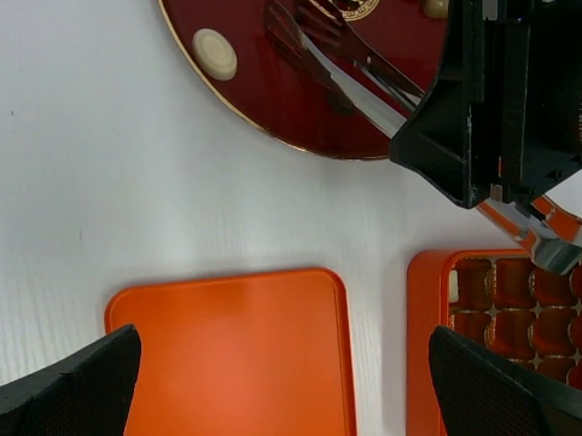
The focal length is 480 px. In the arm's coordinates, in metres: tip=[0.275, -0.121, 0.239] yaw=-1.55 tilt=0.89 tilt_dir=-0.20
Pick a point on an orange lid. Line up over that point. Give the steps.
Orange lid: pixel (240, 424)
Spot straight below the gripper: (213, 298)
Offset right in the image ≈ 0.021 m
Offset up in the image ≈ -0.100 m
Image right, in the arm's axes = (cos(yaw), sin(yaw)) = (cos(-1.55), sin(-1.55)) = (0.021, -1.000)
Image up, in the arm's axes = (-sin(yaw), cos(yaw)) = (1.000, 0.021)
Move = offset right × image right + offset up × image up = 0.021 × (0.021, -1.000) + (-0.100) × (1.000, 0.021) = (-0.100, -0.023) m
Target = tip + move = (0.275, -0.121) + (-0.100, -0.023) = (0.175, -0.144) m
Distance to move = √((-0.100)² + (-0.023)²) = 0.103 m
Already lined up (within 0.02 m)? 0.103 ≥ 0.02, so no
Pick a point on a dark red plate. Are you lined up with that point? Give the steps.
Dark red plate: pixel (275, 98)
Spot straight below the gripper: (213, 298)
Offset right in the image ≈ 0.047 m
Offset up in the image ≈ 0.154 m
Image right, in the arm's axes = (cos(yaw), sin(yaw)) = (cos(-1.55), sin(-1.55)) = (0.021, -1.000)
Image up, in the arm's axes = (-sin(yaw), cos(yaw)) = (1.000, 0.021)
Move = offset right × image right + offset up × image up = 0.047 × (0.021, -1.000) + 0.154 × (1.000, 0.021) = (0.155, -0.044) m
Target = tip + move = (0.275, -0.121) + (0.155, -0.044) = (0.430, -0.165) m
Distance to move = √(0.155² + (-0.044)²) = 0.161 m
Lined up (within 0.02 m)? 0.161 ≥ 0.02, so no
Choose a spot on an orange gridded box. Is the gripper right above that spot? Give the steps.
Orange gridded box: pixel (557, 325)
Spot straight below the gripper: (213, 298)
Offset right in the image ≈ 0.283 m
Offset up in the image ≈ -0.026 m
Image right, in the arm's axes = (cos(yaw), sin(yaw)) = (cos(-1.55), sin(-1.55)) = (0.021, -1.000)
Image up, in the arm's axes = (-sin(yaw), cos(yaw)) = (1.000, 0.021)
Move = offset right × image right + offset up × image up = 0.283 × (0.021, -1.000) + (-0.026) × (1.000, 0.021) = (-0.020, -0.284) m
Target = tip + move = (0.275, -0.121) + (-0.020, -0.284) = (0.255, -0.405) m
Distance to move = √((-0.020)² + (-0.284)²) = 0.285 m
Lined up (within 0.02 m)? 0.285 ≥ 0.02, so no
